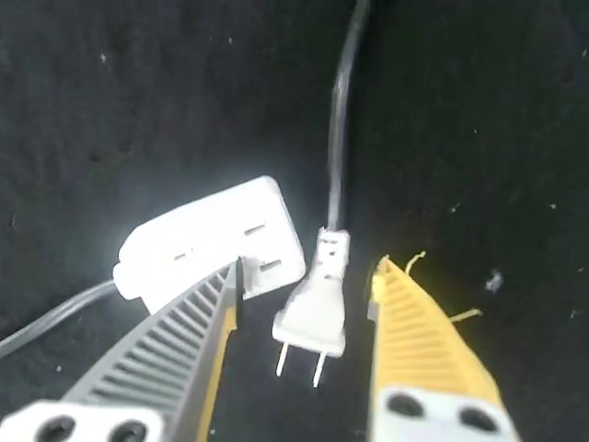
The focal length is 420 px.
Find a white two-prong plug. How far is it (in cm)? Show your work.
Position in the image: (309, 322)
Edge pixels: (285, 306), (343, 309)
Apparent span = √((343 - 285)² + (309 - 306)²) = 58 px
True span ≈ 1.9 cm
Distance = focal length × true span / apparent span = 420 × 1.9 / 58 = 13.8 cm
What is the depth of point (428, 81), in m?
0.136
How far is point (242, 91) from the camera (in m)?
0.135
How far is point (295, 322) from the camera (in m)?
0.139
